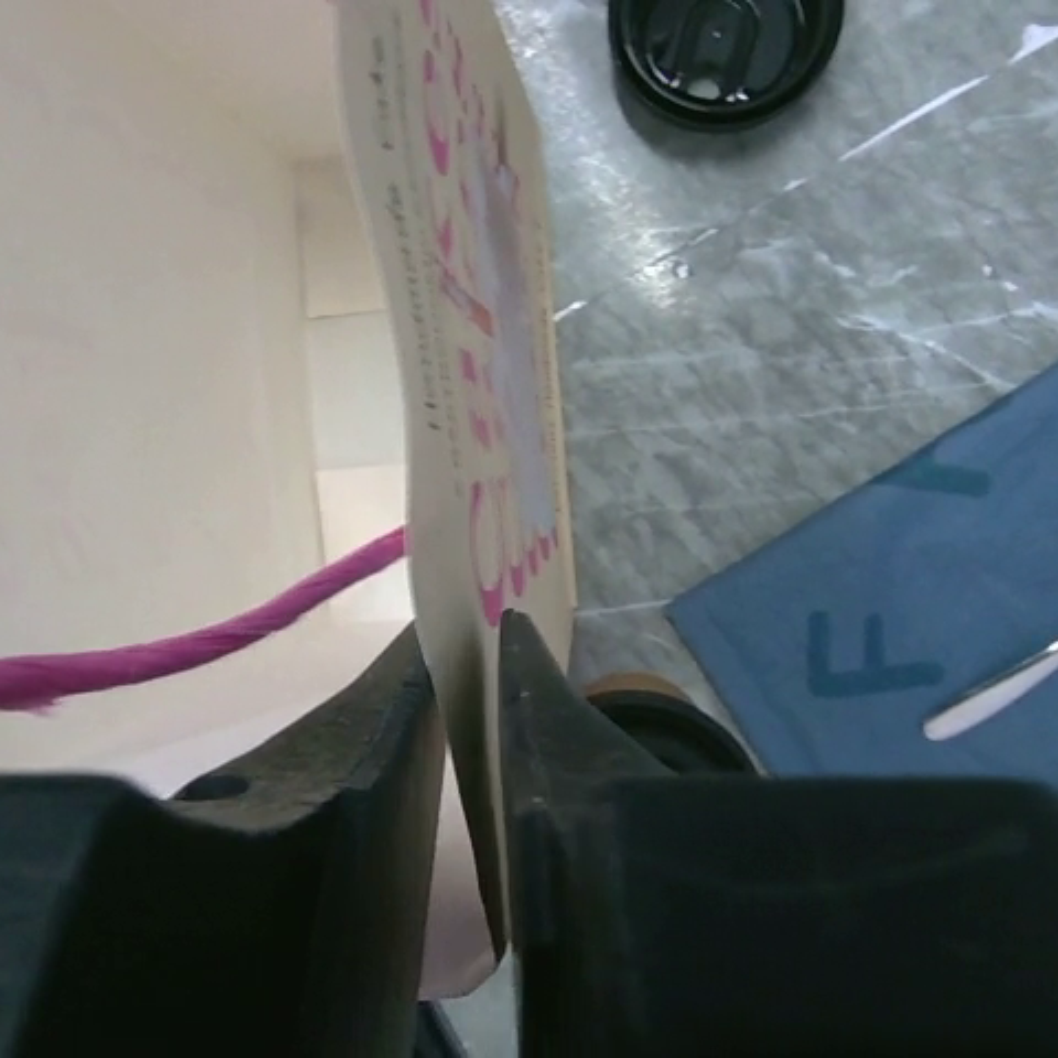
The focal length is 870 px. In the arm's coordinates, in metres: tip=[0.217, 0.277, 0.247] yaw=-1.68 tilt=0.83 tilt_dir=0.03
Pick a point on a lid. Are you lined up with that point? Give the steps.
Lid: at (713, 65)
Going straight down, the gripper lands at: (470, 632)
Gap right in the image ≈ 0.055 m
Gap up in the image ≈ 0.194 m
Image right, in the arm's axes = (cos(yaw), sin(yaw)) = (cos(-1.68), sin(-1.68)) = (-0.109, -0.994)
Image up, in the arm's axes = (-sin(yaw), cos(yaw)) = (0.994, -0.109)
Move = gap right × image right + gap up × image up = 0.055 × (-0.109, -0.994) + 0.194 × (0.994, -0.109) = (0.187, -0.076) m
New position = tip + move = (0.217, 0.277) + (0.187, -0.076) = (0.404, 0.201) m
Length of the move = √(0.187² + (-0.076)²) = 0.202 m
Lined up (within 0.02 m)? 0.202 ≥ 0.02, so no
